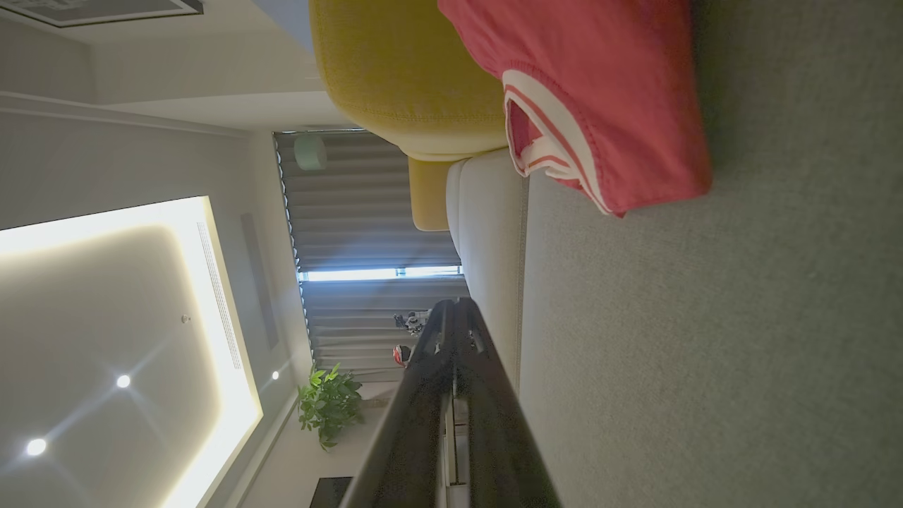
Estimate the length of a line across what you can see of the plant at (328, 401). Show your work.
Real span ≈ 71.4 cm
Opposite edges: (301, 424), (354, 380)
Span in the image = √((354 - 301)² + (424 - 380)²) = 69 px
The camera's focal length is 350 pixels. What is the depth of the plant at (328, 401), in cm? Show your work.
Depth = focal length · real span / span in the image = 350 · 71.4 / 69 = 362.2 cm
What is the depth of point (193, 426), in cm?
284.4
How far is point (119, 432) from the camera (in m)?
2.139
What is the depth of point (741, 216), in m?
0.130
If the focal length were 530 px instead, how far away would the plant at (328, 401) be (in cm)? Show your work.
Depth = focal length · real span / span in the image = 530 · 71.4 / 69 = 548.4 cm
